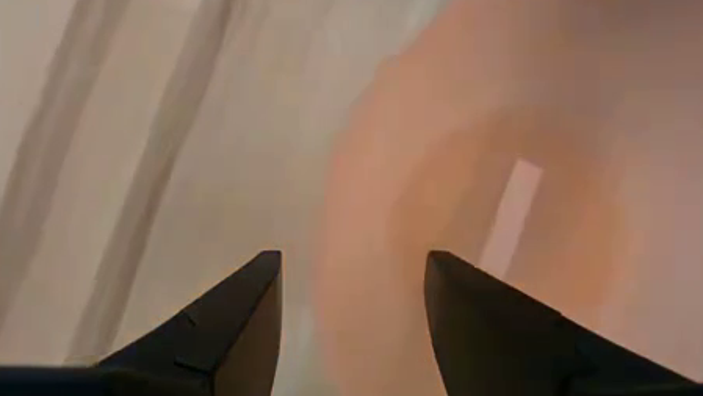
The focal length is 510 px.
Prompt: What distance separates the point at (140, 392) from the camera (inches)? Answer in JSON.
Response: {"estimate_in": 1.5}

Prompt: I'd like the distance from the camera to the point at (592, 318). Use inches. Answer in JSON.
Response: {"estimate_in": 8.5}

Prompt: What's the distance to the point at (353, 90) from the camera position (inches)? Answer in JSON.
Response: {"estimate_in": 7.9}

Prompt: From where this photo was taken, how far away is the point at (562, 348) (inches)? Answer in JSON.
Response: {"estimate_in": 2.6}

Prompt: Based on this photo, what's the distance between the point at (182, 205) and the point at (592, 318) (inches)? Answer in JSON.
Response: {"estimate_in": 6.7}

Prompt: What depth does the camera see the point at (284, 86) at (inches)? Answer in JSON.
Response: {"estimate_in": 7.8}

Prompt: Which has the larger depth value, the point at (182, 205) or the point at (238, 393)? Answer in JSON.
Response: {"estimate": "point at (182, 205)"}

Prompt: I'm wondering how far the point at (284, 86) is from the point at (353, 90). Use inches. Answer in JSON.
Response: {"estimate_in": 1.1}

